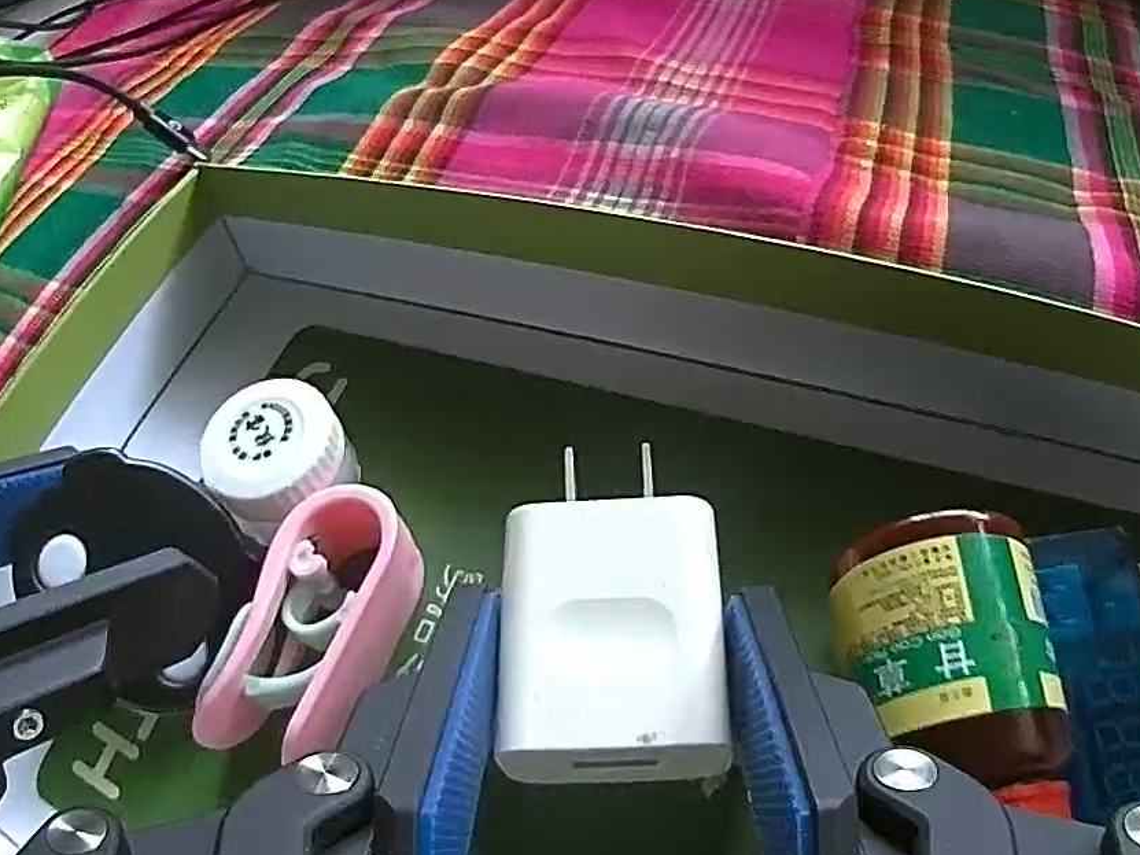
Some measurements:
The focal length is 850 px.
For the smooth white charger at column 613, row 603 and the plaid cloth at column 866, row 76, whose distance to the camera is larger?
plaid cloth
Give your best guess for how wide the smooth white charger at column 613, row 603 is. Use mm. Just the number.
30
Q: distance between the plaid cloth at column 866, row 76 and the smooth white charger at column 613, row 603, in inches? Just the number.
8
